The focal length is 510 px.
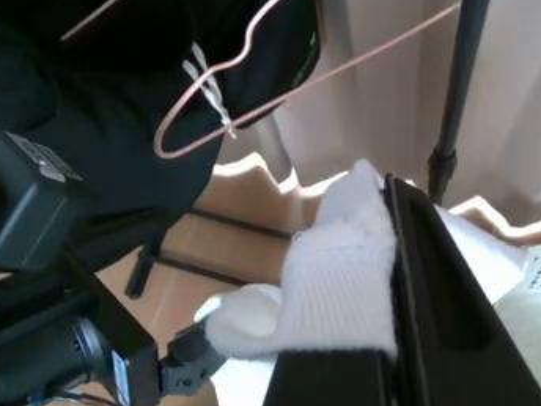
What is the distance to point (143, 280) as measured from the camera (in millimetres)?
1508

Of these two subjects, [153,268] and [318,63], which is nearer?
[318,63]

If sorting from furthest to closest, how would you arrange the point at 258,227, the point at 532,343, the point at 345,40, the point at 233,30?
the point at 258,227 > the point at 532,343 > the point at 345,40 > the point at 233,30

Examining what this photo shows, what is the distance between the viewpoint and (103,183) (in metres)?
0.675

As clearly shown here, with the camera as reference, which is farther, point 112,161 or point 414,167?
point 414,167

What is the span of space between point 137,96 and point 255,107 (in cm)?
21.2

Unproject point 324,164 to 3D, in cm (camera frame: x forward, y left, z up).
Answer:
(138.5, -15.1, 10.3)

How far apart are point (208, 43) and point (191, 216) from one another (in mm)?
984

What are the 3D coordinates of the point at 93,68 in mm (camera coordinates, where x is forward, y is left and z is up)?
(561, 179, 138)

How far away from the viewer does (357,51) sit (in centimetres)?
86.7

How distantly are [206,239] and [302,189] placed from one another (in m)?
0.316

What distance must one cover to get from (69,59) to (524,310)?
3.843 ft

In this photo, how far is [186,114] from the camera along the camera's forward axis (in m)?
0.677

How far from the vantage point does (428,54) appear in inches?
35.20

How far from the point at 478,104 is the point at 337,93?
0.288m

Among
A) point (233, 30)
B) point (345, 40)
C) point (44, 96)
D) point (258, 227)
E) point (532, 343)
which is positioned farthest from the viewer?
point (258, 227)

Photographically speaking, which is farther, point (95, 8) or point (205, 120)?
point (205, 120)

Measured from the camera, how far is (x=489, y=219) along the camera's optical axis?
1.343 m

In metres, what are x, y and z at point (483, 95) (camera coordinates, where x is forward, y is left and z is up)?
(0.878, -0.380, 0.192)

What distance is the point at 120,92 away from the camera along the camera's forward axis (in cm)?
59.0

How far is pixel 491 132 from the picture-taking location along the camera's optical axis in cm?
102.5

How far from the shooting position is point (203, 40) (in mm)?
624

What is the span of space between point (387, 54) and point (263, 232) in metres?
0.741
